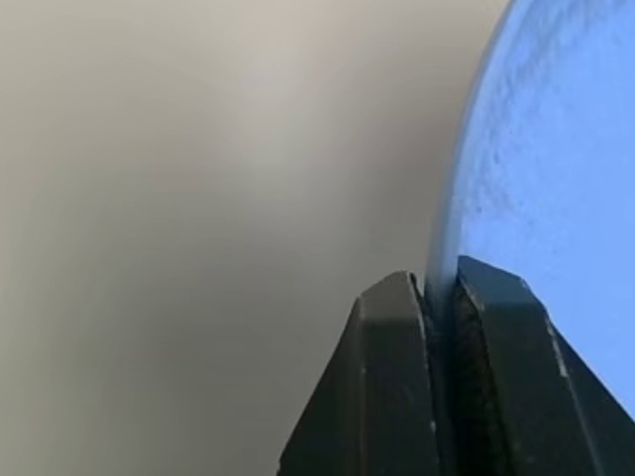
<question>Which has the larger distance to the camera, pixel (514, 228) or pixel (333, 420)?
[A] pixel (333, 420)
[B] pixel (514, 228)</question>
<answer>[B]</answer>
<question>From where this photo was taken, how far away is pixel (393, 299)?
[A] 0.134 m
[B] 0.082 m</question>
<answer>[B]</answer>
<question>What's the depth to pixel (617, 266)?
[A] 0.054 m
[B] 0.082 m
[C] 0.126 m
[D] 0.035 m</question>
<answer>[C]</answer>
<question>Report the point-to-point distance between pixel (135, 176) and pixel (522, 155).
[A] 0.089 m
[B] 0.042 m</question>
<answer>[A]</answer>
